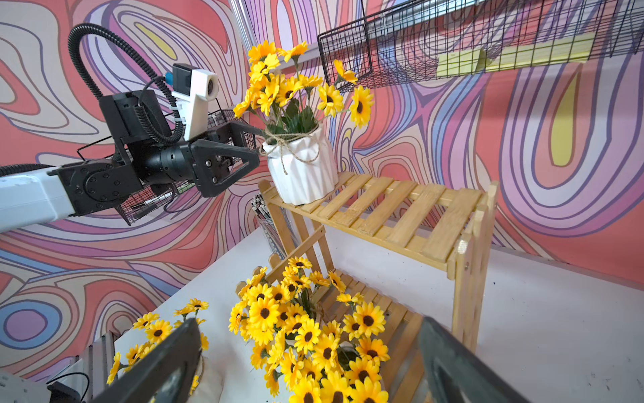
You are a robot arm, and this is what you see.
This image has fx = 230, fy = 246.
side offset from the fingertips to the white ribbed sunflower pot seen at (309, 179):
Left 0.4 cm.
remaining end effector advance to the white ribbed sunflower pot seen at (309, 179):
20.9 cm.
